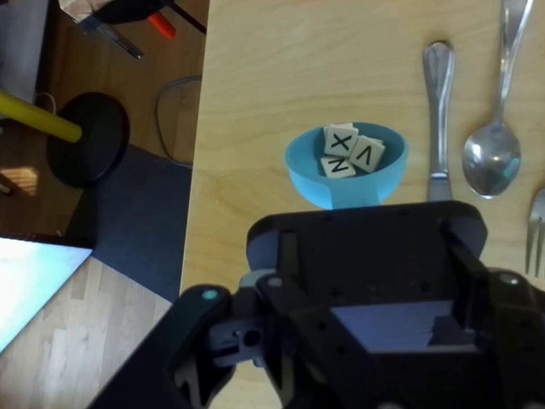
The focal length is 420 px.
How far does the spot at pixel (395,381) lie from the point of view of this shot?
3.1 in.

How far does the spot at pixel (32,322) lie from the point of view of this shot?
59.4 in.

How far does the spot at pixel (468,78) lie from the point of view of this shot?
13.6 in.

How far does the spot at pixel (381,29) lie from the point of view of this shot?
15.0 in.

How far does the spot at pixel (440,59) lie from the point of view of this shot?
13.8 in.

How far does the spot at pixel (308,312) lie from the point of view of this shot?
3.9 in.

